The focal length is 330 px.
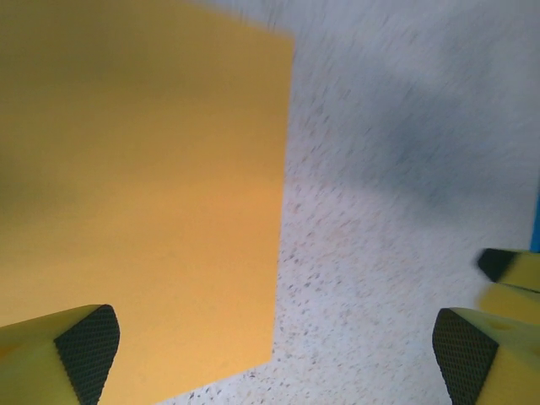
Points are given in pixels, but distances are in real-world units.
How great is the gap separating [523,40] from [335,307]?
15.97 inches

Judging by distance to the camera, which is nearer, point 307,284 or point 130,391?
point 130,391

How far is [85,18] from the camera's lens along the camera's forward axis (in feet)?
0.414

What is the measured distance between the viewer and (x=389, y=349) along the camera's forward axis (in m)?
0.292

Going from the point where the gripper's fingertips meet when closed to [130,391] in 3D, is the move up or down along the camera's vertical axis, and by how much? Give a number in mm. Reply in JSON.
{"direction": "down", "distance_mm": 56}

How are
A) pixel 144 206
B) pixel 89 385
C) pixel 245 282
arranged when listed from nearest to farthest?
pixel 89 385, pixel 144 206, pixel 245 282

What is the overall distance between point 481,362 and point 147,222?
132mm

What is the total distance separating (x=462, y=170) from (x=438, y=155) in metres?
0.056

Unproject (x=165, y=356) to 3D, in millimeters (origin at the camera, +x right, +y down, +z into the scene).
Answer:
(-52, 77, 163)

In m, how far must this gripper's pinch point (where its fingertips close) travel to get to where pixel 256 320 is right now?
0.109

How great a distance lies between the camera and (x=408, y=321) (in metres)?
0.307

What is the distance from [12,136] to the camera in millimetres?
117

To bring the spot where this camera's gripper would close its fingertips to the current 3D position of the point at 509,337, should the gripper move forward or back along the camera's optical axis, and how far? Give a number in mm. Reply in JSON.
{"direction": "back", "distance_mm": 24}

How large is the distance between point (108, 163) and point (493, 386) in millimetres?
145

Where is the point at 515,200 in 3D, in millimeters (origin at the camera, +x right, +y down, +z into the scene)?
(339, -2, 448)

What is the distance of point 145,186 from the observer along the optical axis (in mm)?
148

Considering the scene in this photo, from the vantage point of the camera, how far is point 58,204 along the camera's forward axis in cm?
12.8

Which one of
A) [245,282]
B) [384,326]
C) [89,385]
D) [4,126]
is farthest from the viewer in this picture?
[384,326]

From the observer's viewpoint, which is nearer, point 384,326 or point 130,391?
point 130,391

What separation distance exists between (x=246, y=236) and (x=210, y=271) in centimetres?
2.7

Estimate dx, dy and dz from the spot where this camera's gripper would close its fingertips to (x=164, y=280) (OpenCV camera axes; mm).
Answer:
(-52, 4, 65)

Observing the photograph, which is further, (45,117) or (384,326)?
(384,326)

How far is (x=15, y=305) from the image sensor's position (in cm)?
12.4

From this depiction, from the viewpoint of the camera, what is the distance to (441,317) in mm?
88

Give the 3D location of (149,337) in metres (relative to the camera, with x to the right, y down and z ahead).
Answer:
(-0.058, 0.065, 0.157)

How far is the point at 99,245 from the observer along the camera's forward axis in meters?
0.139

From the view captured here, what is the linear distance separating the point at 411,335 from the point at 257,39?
294 mm
